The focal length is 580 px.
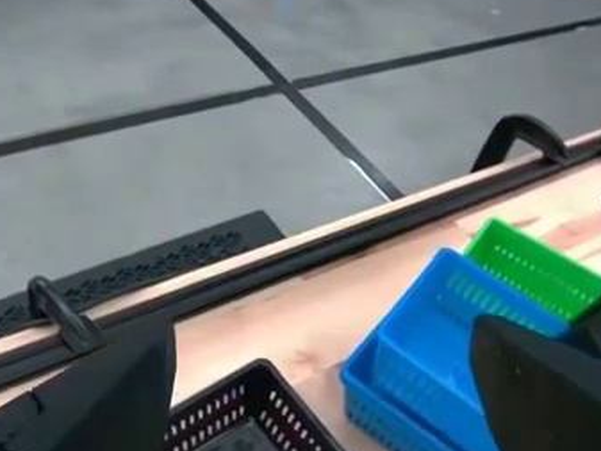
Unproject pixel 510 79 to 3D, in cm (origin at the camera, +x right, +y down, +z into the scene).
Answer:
(95.5, -66.7, 270.9)

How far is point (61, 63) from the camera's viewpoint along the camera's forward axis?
88.09 inches

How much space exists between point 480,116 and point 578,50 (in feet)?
3.370

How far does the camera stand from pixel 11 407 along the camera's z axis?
0.068m

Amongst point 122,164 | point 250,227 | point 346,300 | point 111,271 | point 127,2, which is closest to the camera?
point 346,300

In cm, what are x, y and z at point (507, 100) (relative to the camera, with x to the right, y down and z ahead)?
(88.5, -53.6, 255.2)

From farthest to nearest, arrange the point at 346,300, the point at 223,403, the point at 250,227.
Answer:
the point at 250,227 → the point at 346,300 → the point at 223,403

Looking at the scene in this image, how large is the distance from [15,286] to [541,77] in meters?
2.429

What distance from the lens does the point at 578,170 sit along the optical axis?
757 mm

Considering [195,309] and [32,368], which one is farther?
[195,309]

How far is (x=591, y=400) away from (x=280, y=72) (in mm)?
2445

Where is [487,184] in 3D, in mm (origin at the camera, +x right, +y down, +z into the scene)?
(216, -47, 686)

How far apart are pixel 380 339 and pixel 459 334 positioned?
118 millimetres

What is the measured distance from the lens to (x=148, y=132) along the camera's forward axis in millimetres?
2003

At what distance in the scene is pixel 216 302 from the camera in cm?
50.0

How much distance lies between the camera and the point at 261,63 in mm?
2456

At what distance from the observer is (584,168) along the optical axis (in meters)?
0.763

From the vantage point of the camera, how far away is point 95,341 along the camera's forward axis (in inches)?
17.01

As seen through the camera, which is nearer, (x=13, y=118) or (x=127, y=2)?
(x=13, y=118)

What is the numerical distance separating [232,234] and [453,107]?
1.743 metres

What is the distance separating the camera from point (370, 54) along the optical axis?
2.642 m

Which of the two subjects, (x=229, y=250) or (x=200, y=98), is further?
(x=200, y=98)

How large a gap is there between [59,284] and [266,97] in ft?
5.180
